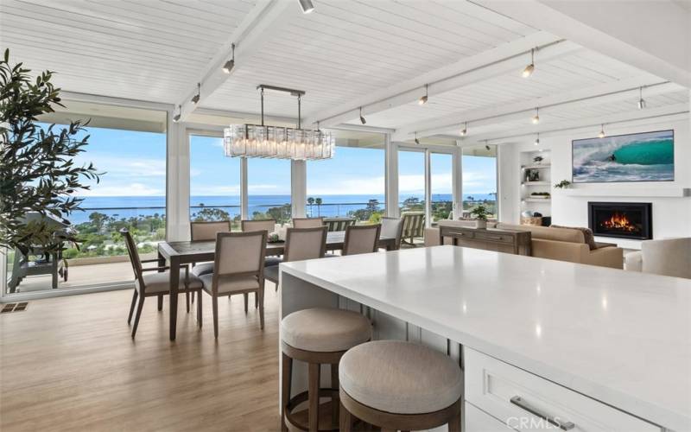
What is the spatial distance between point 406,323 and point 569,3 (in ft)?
6.41

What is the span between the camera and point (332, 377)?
1.98 m

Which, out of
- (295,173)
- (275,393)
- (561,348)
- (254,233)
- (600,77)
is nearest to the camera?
(561,348)

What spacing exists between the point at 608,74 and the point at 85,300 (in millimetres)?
6705

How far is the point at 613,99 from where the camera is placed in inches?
194

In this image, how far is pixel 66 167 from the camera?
181 cm

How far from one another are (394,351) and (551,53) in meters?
3.04

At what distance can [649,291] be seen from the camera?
1385 millimetres

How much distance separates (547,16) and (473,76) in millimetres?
1796

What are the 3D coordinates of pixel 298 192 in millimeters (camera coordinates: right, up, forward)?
(-838, 423, 6898)

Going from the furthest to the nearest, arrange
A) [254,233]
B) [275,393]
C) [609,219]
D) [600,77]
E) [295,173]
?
[609,219] → [295,173] → [600,77] → [254,233] → [275,393]

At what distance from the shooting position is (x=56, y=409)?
2.25 meters

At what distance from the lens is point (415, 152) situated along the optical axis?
8602mm

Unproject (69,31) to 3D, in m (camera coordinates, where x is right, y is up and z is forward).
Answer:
(-2.26, 1.51, 3.17)

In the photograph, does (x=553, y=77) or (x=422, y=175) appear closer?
(x=553, y=77)

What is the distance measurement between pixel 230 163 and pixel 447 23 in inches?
167

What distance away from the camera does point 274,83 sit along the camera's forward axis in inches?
183

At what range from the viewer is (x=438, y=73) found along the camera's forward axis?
4125mm

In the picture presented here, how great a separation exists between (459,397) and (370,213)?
679cm

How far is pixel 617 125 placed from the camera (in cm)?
748

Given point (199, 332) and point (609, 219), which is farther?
point (609, 219)

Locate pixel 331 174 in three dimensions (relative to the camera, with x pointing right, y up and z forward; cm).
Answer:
(-27, 78, 741)

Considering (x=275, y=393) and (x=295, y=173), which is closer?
(x=275, y=393)
